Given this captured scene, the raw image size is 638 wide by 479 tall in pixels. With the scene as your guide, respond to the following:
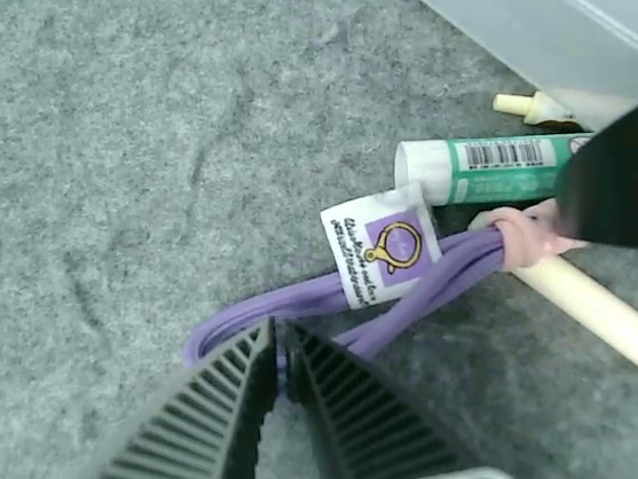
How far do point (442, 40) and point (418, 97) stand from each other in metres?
0.024

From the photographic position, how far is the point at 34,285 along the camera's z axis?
0.530 ft

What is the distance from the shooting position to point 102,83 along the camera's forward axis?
0.181 metres

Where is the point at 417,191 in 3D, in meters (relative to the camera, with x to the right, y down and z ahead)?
(0.028, -0.014, 0.148)

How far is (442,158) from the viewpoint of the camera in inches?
5.85

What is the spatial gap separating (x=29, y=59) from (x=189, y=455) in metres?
0.163

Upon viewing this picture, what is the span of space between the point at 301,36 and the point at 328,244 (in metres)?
0.077

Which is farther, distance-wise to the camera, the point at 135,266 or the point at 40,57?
the point at 40,57

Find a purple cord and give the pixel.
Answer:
[411,295]

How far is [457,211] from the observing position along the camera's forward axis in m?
0.164

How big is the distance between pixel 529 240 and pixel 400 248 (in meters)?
0.034

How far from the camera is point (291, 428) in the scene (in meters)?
0.147

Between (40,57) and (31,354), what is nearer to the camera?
(31,354)

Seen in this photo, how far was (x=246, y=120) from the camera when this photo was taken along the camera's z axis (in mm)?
176

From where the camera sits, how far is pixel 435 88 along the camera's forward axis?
0.177 metres

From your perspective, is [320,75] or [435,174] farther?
[320,75]

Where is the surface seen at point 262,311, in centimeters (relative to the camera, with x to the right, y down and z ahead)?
(-1.6, 2.0, 14.3)

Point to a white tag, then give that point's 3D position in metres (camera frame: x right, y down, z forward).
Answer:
(381,245), at (0.018, 0.002, 0.145)

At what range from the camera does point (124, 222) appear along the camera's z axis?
0.166m
